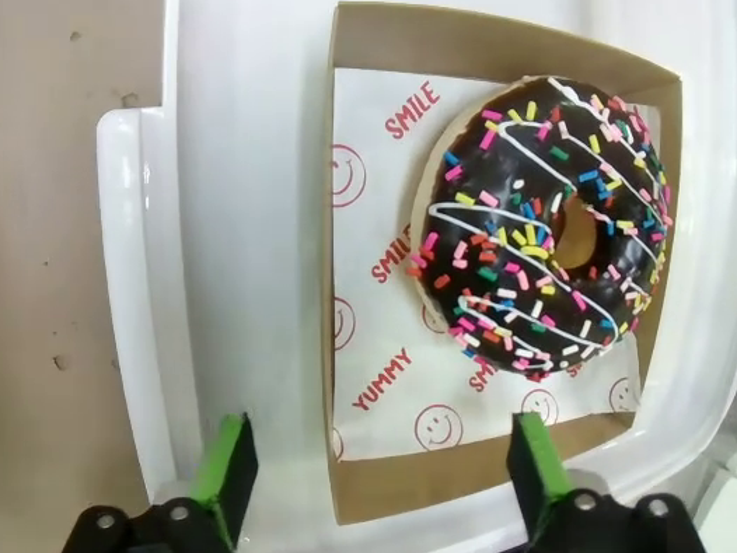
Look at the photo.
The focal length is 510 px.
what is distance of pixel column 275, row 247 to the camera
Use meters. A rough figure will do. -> Around 0.14 m.
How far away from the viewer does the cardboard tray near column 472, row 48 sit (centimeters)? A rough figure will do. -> Around 12 cm.
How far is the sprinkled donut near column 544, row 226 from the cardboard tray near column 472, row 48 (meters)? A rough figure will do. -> Around 0.05 m.
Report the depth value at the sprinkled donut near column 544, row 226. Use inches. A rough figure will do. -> Around 5 in.
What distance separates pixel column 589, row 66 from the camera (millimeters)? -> Around 136 mm.
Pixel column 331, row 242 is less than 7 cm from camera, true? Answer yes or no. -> No.
